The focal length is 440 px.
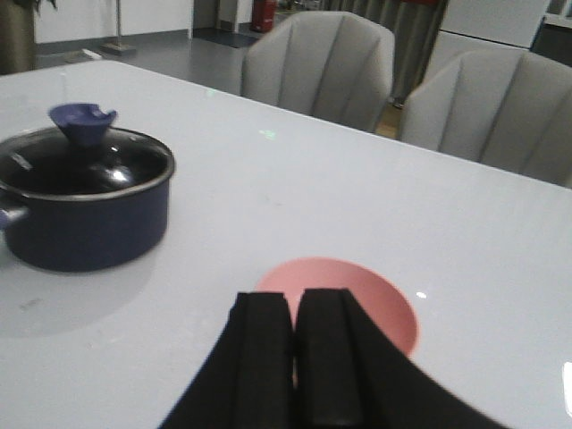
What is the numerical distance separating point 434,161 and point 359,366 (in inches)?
31.30

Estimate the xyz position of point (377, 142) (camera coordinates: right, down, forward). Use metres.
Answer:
(0.186, -0.122, 0.870)

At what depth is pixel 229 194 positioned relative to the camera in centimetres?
60.3

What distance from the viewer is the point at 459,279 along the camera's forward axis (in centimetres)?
51.0

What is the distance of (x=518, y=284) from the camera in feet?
1.702

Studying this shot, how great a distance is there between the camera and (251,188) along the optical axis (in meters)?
0.628

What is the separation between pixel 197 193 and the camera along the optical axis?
592 millimetres

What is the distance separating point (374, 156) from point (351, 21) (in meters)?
0.729

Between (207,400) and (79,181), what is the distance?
0.373 meters

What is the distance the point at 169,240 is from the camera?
491 mm

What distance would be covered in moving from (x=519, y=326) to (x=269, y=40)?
3.736 feet

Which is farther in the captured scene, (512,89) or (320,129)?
(512,89)

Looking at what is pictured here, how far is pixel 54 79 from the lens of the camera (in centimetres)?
91.6

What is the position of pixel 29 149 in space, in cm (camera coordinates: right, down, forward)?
(-25.0, -5.4, 43.7)

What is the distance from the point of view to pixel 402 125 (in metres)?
1.211

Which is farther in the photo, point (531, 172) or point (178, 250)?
point (531, 172)

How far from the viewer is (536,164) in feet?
3.762

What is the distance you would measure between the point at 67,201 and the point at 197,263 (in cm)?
14.5

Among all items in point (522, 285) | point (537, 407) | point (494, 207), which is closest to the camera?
point (537, 407)

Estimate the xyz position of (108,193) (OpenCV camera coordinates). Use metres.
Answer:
(-0.153, -0.009, 0.388)

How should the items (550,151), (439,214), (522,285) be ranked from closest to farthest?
(522,285) → (439,214) → (550,151)

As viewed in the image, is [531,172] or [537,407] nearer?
[537,407]
